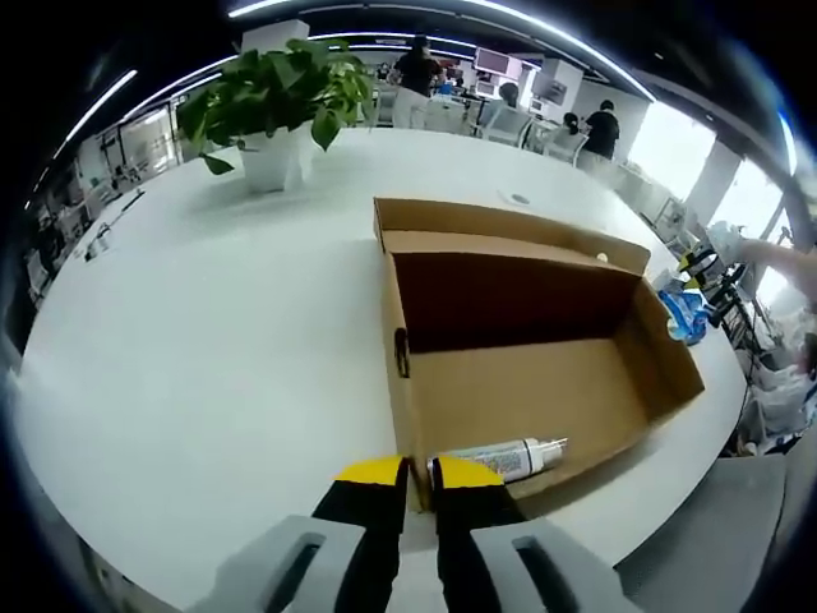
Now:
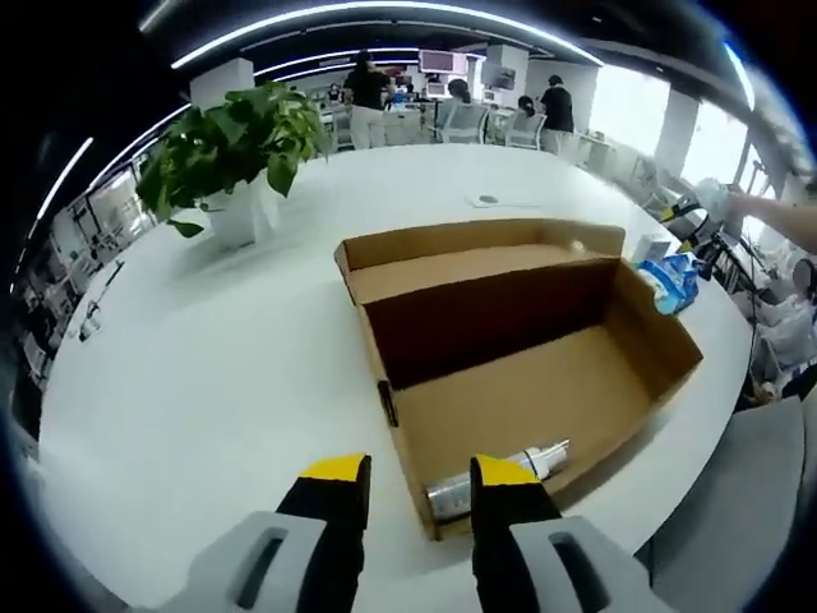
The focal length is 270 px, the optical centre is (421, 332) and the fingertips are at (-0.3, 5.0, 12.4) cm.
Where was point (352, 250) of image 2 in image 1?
[384, 210]
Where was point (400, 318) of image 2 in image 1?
[427, 277]
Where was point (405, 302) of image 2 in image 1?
[435, 261]
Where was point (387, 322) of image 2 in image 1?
[413, 277]
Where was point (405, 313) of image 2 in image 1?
[433, 273]
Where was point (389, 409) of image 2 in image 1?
[402, 360]
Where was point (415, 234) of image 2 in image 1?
[449, 208]
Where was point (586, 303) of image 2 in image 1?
[602, 314]
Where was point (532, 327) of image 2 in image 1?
[548, 323]
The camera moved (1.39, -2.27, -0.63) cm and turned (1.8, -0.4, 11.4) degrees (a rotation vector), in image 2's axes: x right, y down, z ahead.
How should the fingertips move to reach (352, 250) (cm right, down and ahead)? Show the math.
In image 1: (384, 210)
Lens distortion: too large to triangulate
Depth by eye ≈ 30.5 cm
Right of the camera ≈ -8.2 cm
Down from the camera ≈ -9.7 cm
Offset = (right, down, depth) - fingertips = (-8.2, -9.7, 30.5) - (-0.3, 5.0, 12.4) = (-7.9, -14.7, 18.1) cm
Between the fingers? no
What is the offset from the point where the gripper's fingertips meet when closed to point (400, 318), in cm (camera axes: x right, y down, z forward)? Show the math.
In image 1: (427, 277)
Lens distortion: small
Without the rotation = (427, 277) rotated by (-1.8, 0.4, -11.4) degrees = (419, 285)
Parallax in y = 285 - 318 = -33 px
Pixels from centre = 285 - 332 = -47 px
Depth = (focal length · move down - pixels from centre · move ahead) / parallax = (270 · (-2.27) - (-47) · (-0.63)) / (-33) = (-612.9 - 29.61) / (-33) = -642.51 / (-33) = 19.5 cm
Right of the camera = (x - centre x) · depth / focal length = (400 - 421) · 19.5 / 270 = -1.5 cm
Down from the camera = (y - centre y) · depth / focal length = (318 - 332) · 19.5 / 270 = -1.0 cm
Offset = (right, down, depth) - fingertips = (-1.5, -1.0, 19.5) - (-0.3, 5.0, 12.4) = (-1.2, -6.0, 7.1) cm
Between the fingers? no
